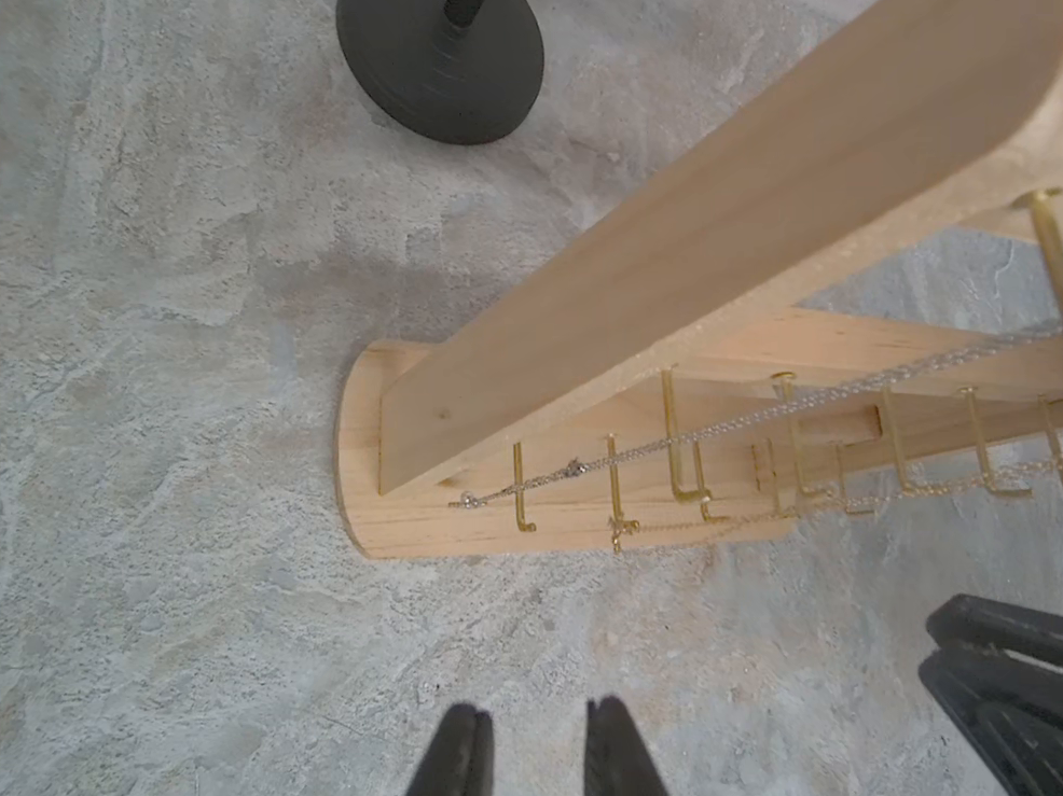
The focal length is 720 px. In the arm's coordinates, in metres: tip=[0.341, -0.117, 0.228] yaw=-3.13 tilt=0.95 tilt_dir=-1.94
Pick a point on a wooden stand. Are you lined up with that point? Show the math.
Wooden stand: pixel (962, 103)
Going straight down, the gripper lands at: (279, 661)
Offset right in the picture ≈ 0.025 m
Offset up in the picture ≈ 0.062 m
Picture right, in the arm's axes = (cos(yaw), sin(yaw)) = (cos(-3.13), sin(-3.13)) = (-1.000, -0.012)
Picture up, in the arm's axes = (-sin(yaw), cos(yaw)) = (0.012, -1.000)
Move = offset right · picture right + offset up · picture up = 0.025 · (-1.000, -0.012) + 0.062 · (0.012, -1.000) = (-0.024, -0.062) m
Target = tip + move = (0.341, -0.117) + (-0.024, -0.062) = (0.317, -0.179) m
Length of the move = √((-0.024)² + (-0.062)²) = 0.066 m
Lined up (within 0.02 m)? 0.066 ≥ 0.02, so no
